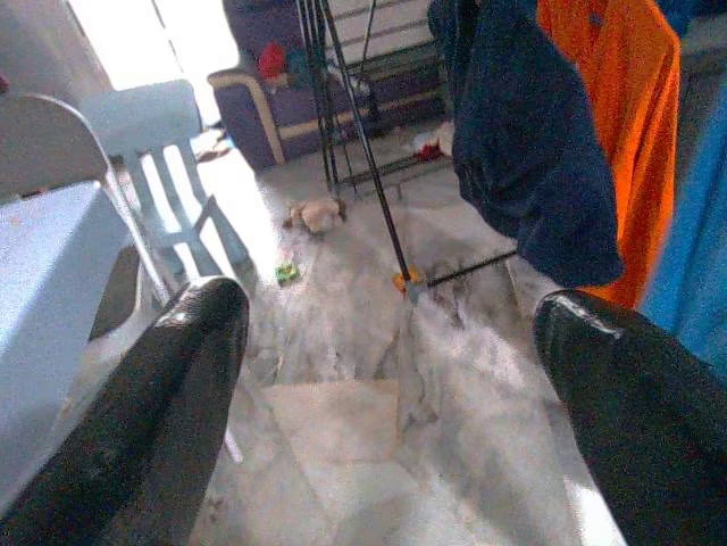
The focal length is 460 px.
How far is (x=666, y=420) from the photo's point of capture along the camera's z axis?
0.209 feet

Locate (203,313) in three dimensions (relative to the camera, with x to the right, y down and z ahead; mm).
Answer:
(-28, 7, 80)

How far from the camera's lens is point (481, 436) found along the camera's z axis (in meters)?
0.878

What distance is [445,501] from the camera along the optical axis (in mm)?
799

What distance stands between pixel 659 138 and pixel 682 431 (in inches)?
26.17

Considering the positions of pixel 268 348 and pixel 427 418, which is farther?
pixel 268 348

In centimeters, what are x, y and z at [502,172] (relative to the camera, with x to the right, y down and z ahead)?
(19.7, -14.6, 65.9)

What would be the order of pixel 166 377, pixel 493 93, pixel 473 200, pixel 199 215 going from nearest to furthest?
pixel 166 377 → pixel 493 93 → pixel 473 200 → pixel 199 215

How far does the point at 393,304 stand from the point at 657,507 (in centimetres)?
115.9

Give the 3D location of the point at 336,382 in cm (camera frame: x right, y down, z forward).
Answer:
(-6.7, 24.9, 104.9)

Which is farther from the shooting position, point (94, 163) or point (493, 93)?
point (94, 163)

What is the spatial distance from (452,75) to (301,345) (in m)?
0.749

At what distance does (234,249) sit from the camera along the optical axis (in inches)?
58.44

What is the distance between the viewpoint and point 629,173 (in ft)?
2.047

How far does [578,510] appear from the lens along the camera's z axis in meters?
0.747

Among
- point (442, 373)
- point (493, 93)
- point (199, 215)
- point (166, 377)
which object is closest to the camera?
point (166, 377)

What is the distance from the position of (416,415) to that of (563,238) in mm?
493

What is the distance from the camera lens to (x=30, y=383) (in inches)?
8.35

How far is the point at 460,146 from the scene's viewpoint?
27.06 inches

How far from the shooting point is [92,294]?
0.287 meters

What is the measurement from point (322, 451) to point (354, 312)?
1.327 feet

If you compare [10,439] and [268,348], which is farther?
[268,348]

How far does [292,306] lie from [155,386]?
1.249m
